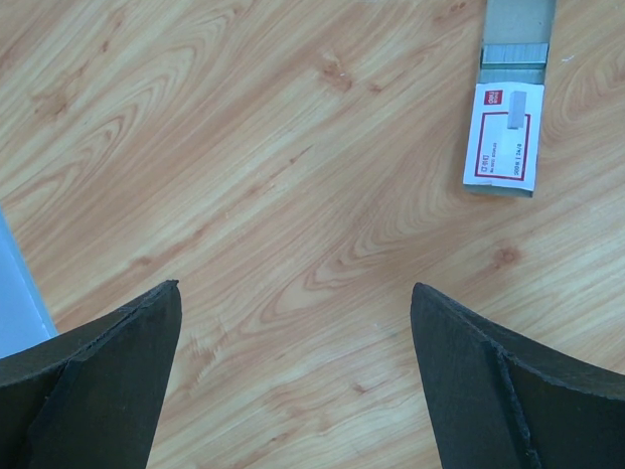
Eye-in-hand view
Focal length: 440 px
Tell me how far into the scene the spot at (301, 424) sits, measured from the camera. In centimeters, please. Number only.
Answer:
31.2
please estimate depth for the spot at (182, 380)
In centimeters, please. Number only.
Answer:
34.1
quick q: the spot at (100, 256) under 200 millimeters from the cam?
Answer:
No.
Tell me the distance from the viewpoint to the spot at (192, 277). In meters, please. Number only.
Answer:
0.340
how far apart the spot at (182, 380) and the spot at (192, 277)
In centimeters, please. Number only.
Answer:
8.3
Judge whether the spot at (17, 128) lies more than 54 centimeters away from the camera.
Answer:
No.
